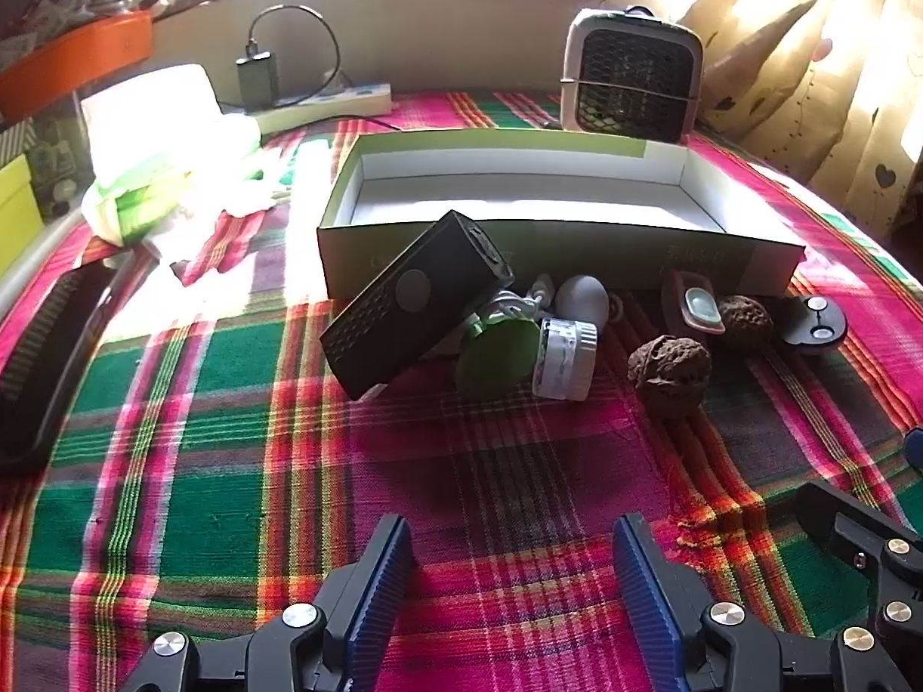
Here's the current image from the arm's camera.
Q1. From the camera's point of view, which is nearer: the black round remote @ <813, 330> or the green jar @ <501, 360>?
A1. The green jar.

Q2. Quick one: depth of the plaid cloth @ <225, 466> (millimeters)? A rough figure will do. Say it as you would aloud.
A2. One hundred thirty-four millimetres.

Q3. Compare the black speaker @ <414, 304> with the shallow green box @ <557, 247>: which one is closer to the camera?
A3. The black speaker.

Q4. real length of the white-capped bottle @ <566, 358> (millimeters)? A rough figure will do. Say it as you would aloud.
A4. Twenty-seven millimetres.

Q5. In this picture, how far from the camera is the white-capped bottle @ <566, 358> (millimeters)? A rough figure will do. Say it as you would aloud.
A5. One hundred forty-six millimetres.

